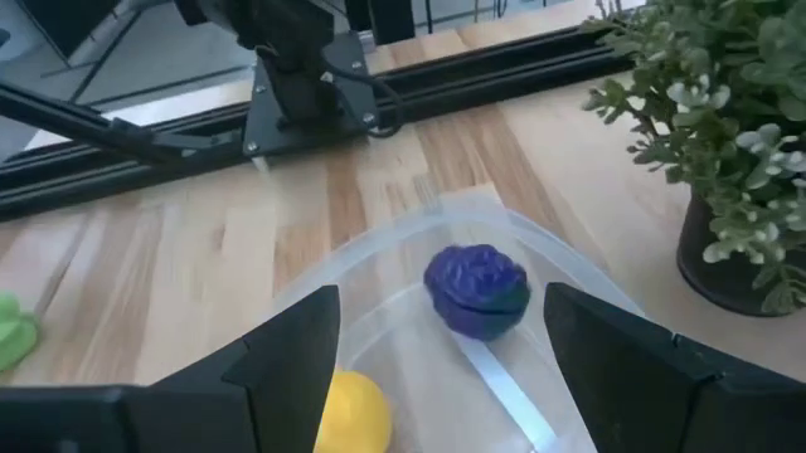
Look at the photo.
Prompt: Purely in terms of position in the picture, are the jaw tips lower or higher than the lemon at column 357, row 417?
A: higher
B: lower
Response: A: higher

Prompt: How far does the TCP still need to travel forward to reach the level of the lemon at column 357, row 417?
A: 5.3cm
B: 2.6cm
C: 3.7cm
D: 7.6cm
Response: C: 3.7cm

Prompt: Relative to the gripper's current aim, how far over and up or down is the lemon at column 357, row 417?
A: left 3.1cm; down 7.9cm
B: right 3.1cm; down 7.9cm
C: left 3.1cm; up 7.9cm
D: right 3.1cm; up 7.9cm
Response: A: left 3.1cm; down 7.9cm

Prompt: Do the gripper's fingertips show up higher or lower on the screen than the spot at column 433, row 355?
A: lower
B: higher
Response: B: higher

